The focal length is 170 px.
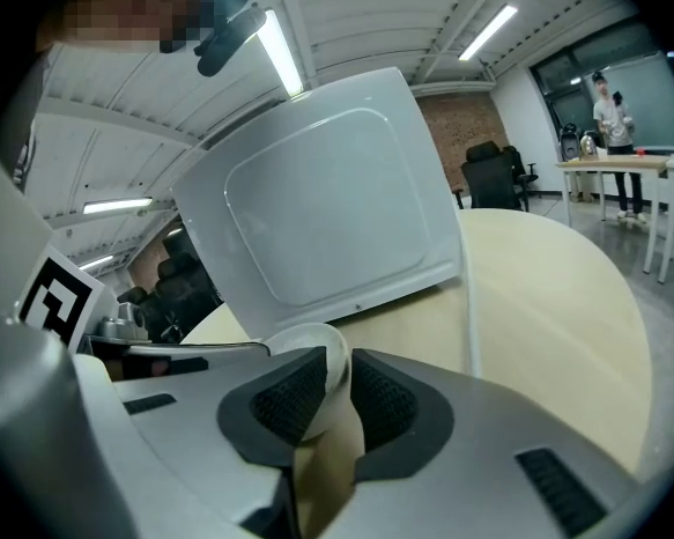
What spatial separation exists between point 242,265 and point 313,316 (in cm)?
11.0

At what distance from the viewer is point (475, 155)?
1.260 meters

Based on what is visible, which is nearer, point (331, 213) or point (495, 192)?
point (331, 213)

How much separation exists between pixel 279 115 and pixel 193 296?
1773 millimetres

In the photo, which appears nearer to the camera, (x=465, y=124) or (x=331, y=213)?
(x=331, y=213)

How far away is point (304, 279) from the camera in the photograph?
8.12 inches

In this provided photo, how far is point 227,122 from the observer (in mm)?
1736

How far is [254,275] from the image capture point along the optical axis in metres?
0.206

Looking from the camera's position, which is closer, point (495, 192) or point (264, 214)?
point (264, 214)

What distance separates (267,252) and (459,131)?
14.210 feet

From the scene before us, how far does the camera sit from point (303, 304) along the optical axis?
0.217 metres

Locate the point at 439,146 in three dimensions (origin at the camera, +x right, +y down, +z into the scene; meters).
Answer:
(1.946, -2.346, 2.633)

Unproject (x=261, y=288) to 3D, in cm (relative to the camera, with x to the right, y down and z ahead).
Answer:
(-9.4, 2.4, 21.1)

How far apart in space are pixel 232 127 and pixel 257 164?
3.107 meters

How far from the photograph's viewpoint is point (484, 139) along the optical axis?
244.7 cm

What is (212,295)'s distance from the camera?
143.8 centimetres

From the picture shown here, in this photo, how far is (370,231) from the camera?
18.6cm

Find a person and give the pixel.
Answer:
[608, 103]
